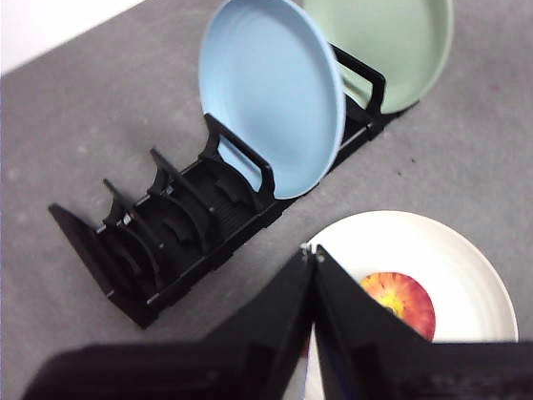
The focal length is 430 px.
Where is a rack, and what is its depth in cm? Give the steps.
Position in the image: (157, 242)
Endpoints: (91, 272), (250, 148)
Span in pixels = √((250 - 91)² + (272 - 148)²) = 202 px
Physical span ≈ 17.4 cm
Distance = focal length × physical span / span in pixels = 430 × 17.4 / 202 = 37.0 cm
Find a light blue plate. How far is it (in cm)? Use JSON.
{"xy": [270, 79], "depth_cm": 44.5}
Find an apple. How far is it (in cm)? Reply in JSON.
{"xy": [395, 290], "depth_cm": 34.3}
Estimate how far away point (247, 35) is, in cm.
44.5
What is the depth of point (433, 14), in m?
0.445
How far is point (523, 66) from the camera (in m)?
0.579
